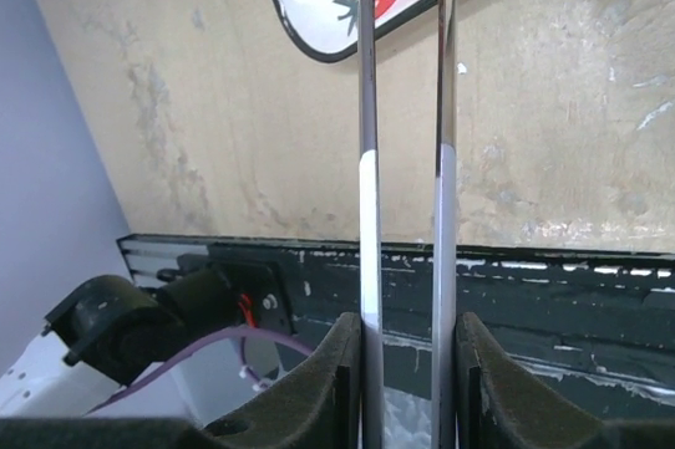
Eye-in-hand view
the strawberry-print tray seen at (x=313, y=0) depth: 31 cm.
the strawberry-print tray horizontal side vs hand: Left.
